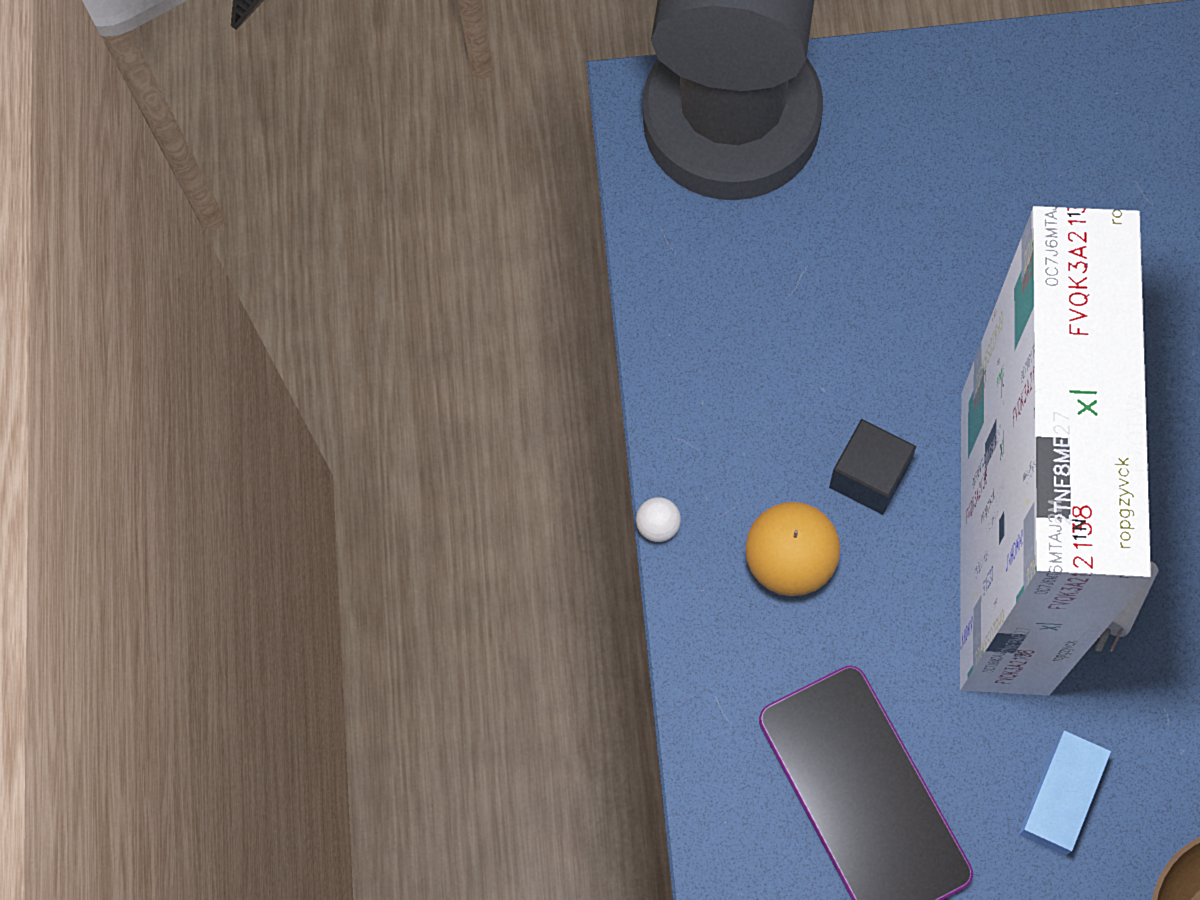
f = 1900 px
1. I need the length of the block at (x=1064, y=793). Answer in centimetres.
7 cm
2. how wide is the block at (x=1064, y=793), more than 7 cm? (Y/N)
N
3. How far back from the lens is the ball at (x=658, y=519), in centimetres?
122 cm
